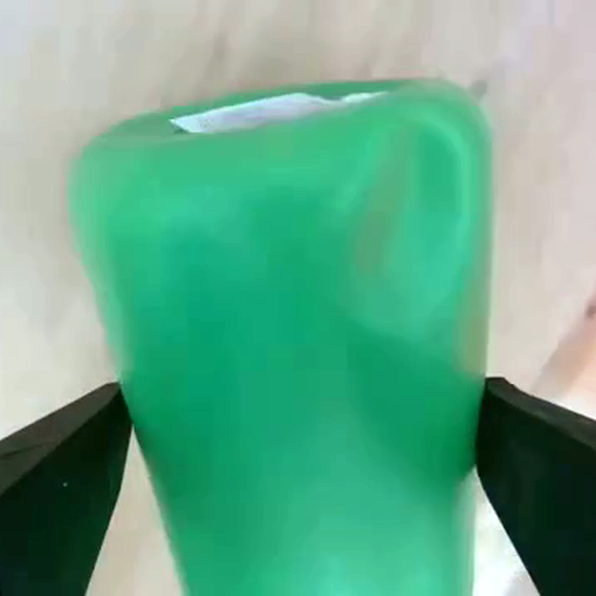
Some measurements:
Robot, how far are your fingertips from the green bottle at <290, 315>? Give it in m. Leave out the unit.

0.027

